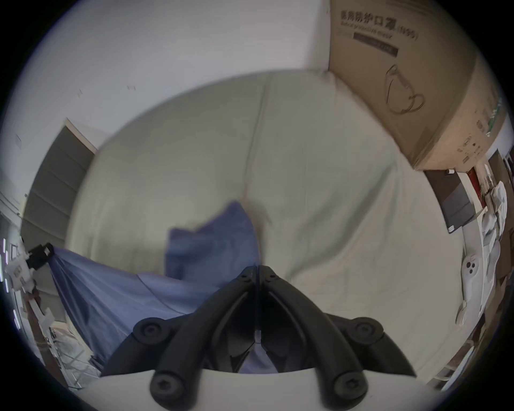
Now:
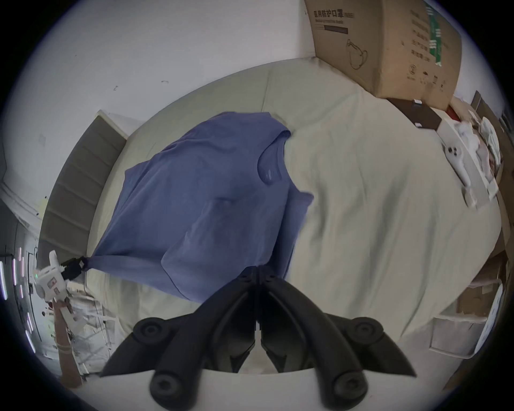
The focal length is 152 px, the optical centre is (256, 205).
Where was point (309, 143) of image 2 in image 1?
hidden
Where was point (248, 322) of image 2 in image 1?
on the gripper
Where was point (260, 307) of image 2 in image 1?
on the gripper
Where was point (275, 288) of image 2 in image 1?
on the gripper
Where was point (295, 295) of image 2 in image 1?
on the gripper
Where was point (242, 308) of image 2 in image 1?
on the gripper
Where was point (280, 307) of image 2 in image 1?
on the gripper
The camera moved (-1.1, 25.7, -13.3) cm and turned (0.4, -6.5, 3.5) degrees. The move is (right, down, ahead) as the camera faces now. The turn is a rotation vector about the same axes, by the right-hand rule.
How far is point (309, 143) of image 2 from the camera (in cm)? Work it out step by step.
Match in image 1: hidden, so can't triangulate
Estimated depth ~ 28.9 cm
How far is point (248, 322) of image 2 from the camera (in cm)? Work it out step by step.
Match in image 1: it moves with the camera, so can't triangulate
Estimated depth ~ 7.6 cm
